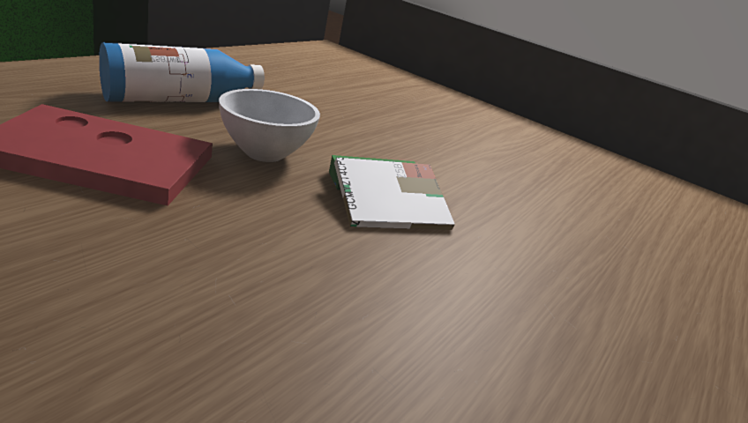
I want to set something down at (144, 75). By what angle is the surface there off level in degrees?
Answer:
75°.
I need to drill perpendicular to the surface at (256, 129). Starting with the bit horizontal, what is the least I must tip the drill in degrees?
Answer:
10°.
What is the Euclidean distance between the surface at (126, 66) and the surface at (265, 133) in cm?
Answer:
19.1 centimetres.
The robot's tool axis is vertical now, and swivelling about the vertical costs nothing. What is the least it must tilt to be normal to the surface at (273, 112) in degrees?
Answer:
65°.
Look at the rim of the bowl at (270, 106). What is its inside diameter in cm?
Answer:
9.1 centimetres.
